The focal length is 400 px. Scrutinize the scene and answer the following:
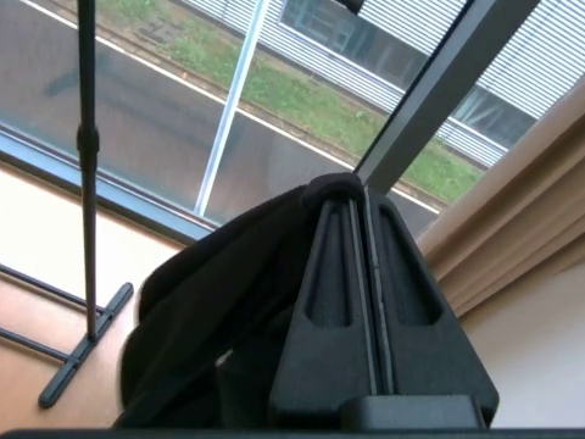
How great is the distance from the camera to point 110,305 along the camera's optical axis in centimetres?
110.1

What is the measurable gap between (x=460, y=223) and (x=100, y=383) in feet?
3.043

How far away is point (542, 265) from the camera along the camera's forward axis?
1.970ft

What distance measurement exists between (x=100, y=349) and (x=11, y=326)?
0.218 m

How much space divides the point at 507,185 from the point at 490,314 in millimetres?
258

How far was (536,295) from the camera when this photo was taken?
615 millimetres

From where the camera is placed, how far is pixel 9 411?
959 millimetres

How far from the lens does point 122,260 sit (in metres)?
1.172

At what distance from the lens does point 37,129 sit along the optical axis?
1266 millimetres

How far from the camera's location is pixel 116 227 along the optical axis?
1.226 metres

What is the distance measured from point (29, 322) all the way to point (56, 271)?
0.462 ft

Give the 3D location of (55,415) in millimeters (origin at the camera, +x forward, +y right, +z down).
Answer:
(969, -549, 456)

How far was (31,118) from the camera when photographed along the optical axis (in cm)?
124.4

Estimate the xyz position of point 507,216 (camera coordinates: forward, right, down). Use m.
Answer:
(0.567, 0.323, -0.005)

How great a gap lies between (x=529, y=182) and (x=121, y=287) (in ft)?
3.381

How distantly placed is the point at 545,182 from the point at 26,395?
3.835 ft

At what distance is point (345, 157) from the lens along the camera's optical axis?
3.353 feet

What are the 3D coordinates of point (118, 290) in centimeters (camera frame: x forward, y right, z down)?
(112.5, -46.9, 19.4)
